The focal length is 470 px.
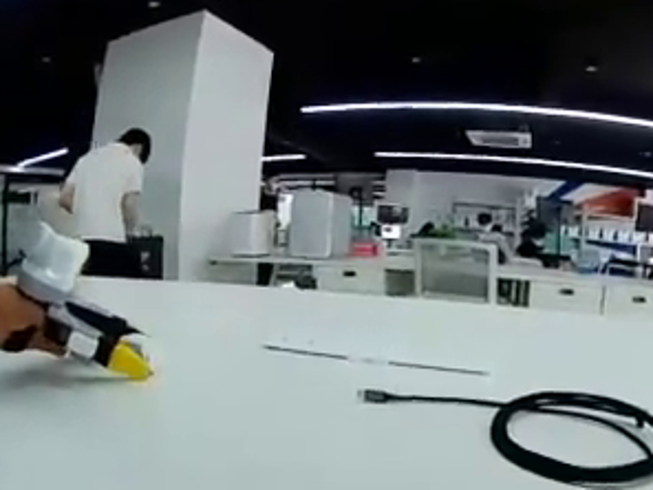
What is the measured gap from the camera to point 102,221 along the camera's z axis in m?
2.39

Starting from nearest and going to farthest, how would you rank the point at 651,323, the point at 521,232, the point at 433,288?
the point at 651,323
the point at 433,288
the point at 521,232

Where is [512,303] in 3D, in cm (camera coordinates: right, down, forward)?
(97.0, 29.0, 229.7)

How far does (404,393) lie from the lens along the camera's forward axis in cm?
44.1

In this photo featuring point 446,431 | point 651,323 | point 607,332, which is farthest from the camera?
point 651,323

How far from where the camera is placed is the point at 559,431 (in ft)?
1.09

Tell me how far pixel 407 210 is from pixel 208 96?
332.8 centimetres

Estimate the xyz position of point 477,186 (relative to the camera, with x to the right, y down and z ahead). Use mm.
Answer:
(1833, -761, 5563)

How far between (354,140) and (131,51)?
11.420 feet

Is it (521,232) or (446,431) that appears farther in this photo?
(521,232)

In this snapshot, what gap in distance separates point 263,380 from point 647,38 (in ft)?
12.58

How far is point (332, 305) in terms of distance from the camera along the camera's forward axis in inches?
38.97

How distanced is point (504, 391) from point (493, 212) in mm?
5459

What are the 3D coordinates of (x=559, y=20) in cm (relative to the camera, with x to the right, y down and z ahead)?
(163.6, -178.2, 294.1)

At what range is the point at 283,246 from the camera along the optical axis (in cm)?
311.1

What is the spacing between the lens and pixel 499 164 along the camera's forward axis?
556.3 centimetres

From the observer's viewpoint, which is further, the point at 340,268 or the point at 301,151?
the point at 301,151

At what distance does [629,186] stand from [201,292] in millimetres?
6047

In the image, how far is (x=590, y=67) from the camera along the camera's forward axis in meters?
3.57

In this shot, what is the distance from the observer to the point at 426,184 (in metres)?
5.73

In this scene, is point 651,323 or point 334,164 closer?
point 651,323

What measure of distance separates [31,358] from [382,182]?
5604 millimetres

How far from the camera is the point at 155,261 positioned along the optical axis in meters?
2.94
